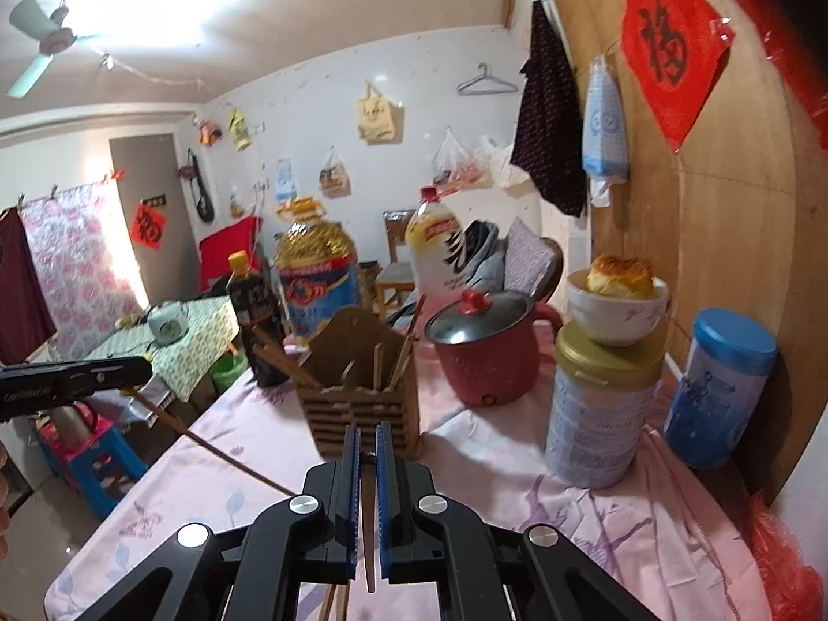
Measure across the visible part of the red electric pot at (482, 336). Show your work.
Real size ≈ 17.9 cm
Opposite edges: (459, 397), (509, 291)
Apparent size = sqrt((509 - 459)^2 + (397 - 291)^2) = 117 px
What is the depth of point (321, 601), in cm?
29.2
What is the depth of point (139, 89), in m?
1.597
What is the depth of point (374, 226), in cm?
265.2
